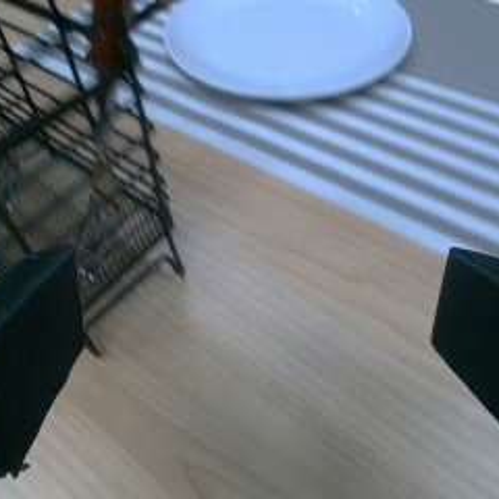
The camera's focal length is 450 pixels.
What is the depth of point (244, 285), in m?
0.250
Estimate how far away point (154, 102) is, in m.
0.351
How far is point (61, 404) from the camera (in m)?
0.218
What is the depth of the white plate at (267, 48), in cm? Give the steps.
Real span ≈ 18.5 cm
Edges: (169, 49), (406, 49)
Span in the image = 406 - 169 = 237 px
Distance from the camera = focal length · real span / span in the image = 450 · 18.5 / 237 = 35.1 cm
